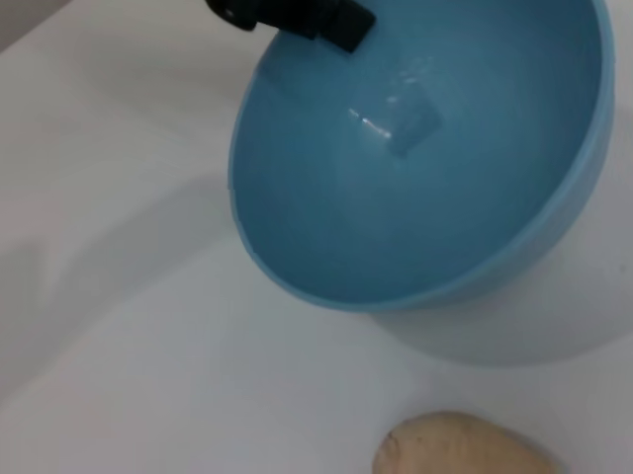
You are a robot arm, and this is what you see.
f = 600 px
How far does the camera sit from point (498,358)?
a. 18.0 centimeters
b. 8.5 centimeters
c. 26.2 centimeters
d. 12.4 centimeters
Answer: c
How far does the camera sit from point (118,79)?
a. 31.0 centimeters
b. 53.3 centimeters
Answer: b
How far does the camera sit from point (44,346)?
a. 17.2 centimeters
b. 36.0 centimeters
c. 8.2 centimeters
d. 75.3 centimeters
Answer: b
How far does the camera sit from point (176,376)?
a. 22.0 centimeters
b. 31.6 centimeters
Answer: b
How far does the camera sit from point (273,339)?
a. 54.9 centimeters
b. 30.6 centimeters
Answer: b
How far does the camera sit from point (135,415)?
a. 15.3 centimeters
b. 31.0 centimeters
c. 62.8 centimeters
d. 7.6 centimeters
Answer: b
